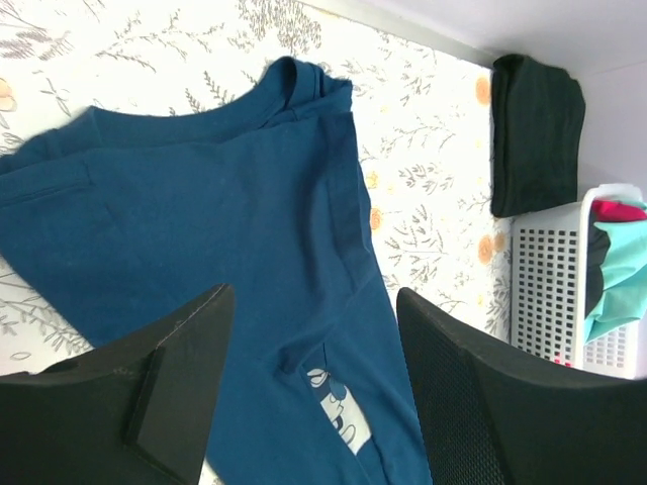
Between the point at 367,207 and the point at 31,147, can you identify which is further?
the point at 367,207

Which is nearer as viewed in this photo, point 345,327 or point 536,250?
point 345,327

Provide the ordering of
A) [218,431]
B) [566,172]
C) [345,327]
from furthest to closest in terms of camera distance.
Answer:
1. [566,172]
2. [345,327]
3. [218,431]

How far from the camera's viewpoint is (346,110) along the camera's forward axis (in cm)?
33.3

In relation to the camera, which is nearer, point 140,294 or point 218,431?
point 140,294

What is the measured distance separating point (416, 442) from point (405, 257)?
20.5cm

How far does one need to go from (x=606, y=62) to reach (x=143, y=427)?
76.9 centimetres

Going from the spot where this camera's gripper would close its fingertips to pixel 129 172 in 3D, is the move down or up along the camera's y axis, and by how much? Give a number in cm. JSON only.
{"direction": "up", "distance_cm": 6.2}

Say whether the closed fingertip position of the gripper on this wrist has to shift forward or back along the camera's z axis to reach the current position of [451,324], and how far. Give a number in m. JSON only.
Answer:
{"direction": "back", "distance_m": 0.047}

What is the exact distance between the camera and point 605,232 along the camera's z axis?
502 mm

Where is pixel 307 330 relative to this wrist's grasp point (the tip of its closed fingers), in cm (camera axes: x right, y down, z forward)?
(-0.5, 5.2, 18.1)

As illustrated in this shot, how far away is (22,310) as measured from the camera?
8.34 inches

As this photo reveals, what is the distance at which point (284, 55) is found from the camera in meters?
0.308

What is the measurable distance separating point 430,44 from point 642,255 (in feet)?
1.277

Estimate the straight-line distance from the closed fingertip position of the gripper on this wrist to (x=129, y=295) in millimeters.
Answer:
144

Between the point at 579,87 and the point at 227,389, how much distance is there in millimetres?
711

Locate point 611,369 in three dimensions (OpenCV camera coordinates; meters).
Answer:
(0.496, 0.207, 0.657)

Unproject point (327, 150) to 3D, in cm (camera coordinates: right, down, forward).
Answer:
(0.9, -7.8, 32.1)

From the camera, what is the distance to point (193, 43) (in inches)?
10.31

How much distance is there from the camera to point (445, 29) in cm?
44.2

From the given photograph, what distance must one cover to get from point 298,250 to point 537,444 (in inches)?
10.38

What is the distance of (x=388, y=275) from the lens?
1.321 ft

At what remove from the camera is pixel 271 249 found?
0.980 feet

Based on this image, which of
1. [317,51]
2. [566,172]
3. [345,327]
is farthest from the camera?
[566,172]

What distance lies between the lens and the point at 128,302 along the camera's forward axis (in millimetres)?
240

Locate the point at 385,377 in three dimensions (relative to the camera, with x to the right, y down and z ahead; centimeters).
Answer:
(7.2, 13.4, 40.4)

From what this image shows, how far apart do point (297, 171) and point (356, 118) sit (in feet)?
0.300
